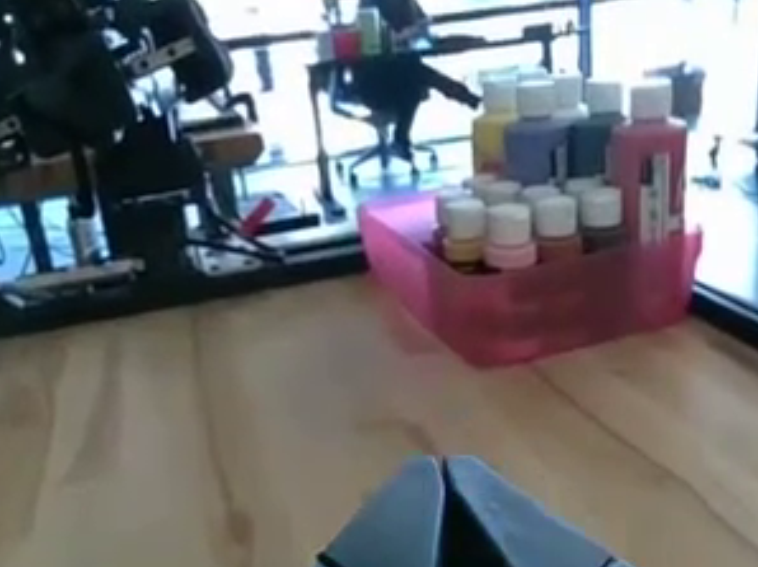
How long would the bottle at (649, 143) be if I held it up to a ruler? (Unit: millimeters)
approximately 104 mm

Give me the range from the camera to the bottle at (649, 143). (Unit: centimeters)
approximately 53.7 cm

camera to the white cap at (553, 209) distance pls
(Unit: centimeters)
approximately 53.5 cm

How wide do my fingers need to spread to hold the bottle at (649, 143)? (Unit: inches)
approximately 1.8 in

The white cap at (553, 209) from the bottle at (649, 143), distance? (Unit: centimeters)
approximately 7.7 cm

